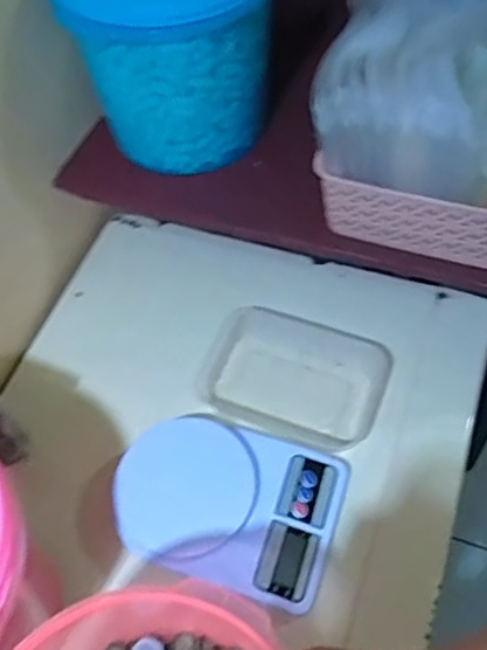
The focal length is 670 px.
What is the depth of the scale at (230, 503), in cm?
60.4
